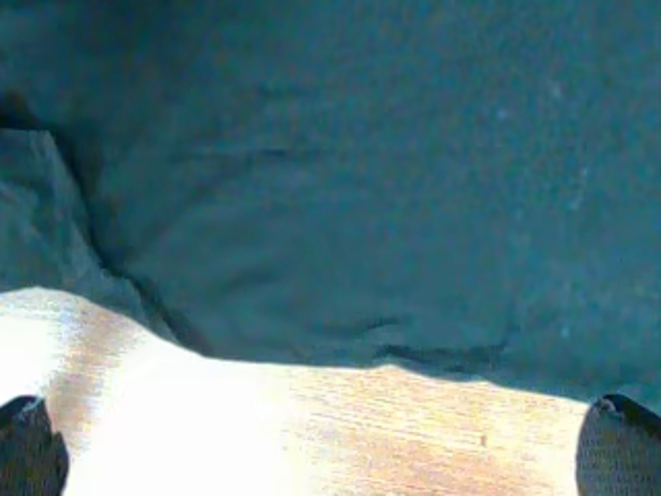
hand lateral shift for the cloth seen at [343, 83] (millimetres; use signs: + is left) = -12
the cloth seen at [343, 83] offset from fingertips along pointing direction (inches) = 10.3
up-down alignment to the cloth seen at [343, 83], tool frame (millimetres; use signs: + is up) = -23
